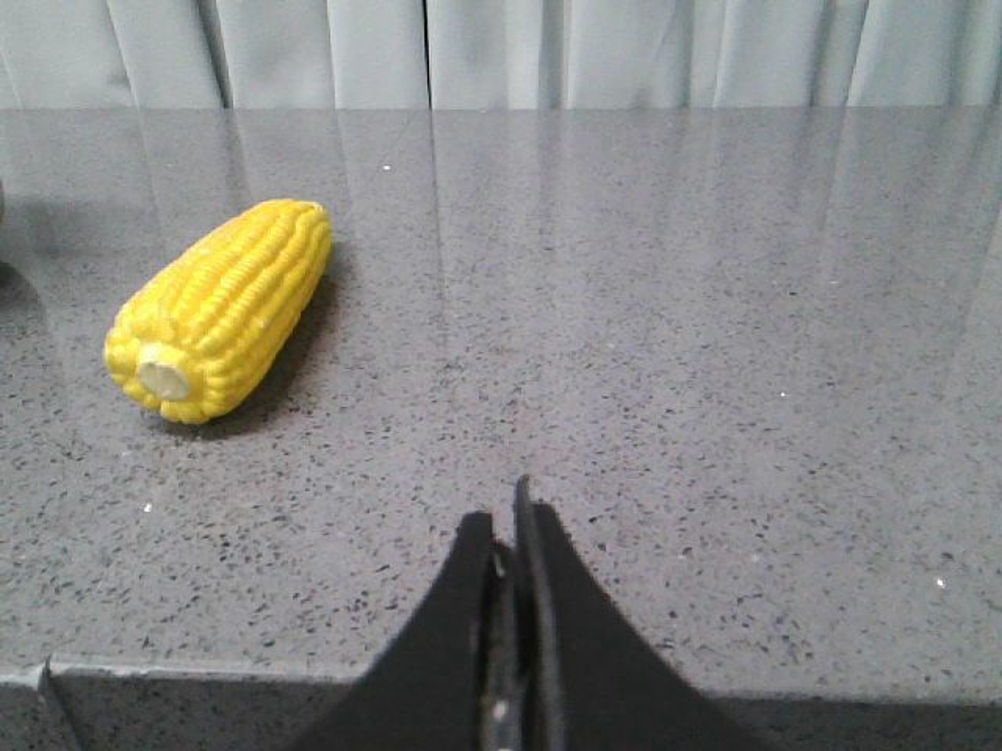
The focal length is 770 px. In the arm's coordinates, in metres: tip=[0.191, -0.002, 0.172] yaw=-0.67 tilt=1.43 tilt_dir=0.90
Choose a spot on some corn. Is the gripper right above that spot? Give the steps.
Corn: at (219, 309)
Where the gripper would land: below the picture
Error right in the picture ≈ -0.099 m
Error up in the picture ≈ 0.151 m
Picture right, in the arm's axes = (cos(yaw), sin(yaw)) = (cos(-0.67), sin(-0.67)) = (0.784, -0.621)
Picture up, in the arm's axes = (-sin(yaw), cos(yaw)) = (0.621, 0.784)
Move = error right × picture right + error up × picture up = -0.099 × (0.784, -0.621) + 0.151 × (0.621, 0.784) = (0.016, 0.180) m
Target = tip + move = (0.191, -0.002) + (0.016, 0.180) = (0.207, 0.178) m
Length of the move = √(0.016² + 0.180²) = 0.181 m
Lined up (within 0.02 m)? 0.181 ≥ 0.02, so no
